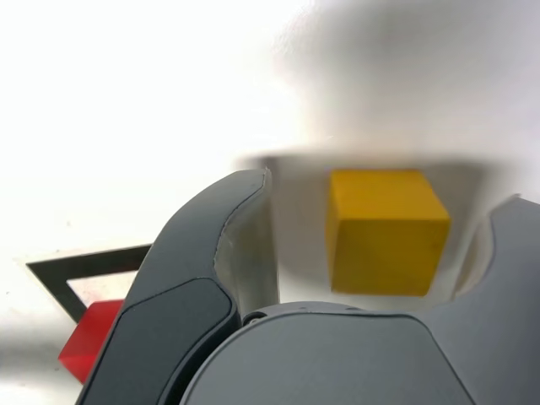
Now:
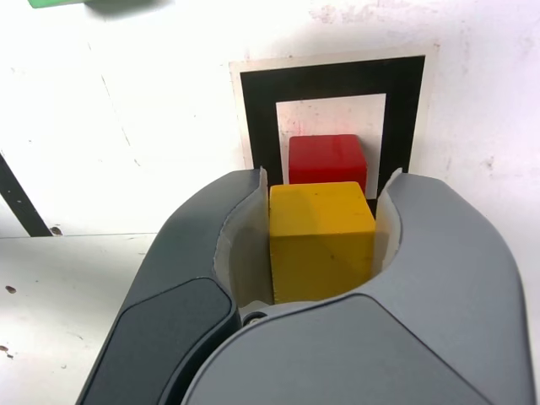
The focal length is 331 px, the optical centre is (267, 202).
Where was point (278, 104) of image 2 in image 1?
[68, 281]
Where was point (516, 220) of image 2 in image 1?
hidden
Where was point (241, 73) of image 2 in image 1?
[26, 264]
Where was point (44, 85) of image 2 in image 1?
out of view
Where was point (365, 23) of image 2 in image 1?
[103, 225]
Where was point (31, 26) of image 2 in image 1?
out of view
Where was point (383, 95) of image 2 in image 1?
hidden
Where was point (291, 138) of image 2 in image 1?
[91, 305]
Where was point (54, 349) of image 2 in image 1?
out of view
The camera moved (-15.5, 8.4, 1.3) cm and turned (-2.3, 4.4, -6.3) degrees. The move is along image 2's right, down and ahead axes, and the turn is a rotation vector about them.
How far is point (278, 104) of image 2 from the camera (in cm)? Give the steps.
Match in image 1: (68, 281)
Lens distortion: small
With the camera's turn undone = (68, 281) rotated by (2.3, -4.4, 6.3) degrees = (26, 246)
Disparity in x = 26 - 278 = -252 px
Pixels from centre = 26 - 267 = -241 px
Depth = (focal length * move right - pixels from centre * move ahead) / disparity = (331 * (-15.5) - (-241) * 1.3) / (-252) = (-5130.5 - (-313.3)) / (-252) = -4817.2 / (-252) = 19.1 cm
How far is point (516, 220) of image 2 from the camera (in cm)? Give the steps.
Match in image 1: hidden, so can't triangulate
Depth by eye ~ 22.3 cm
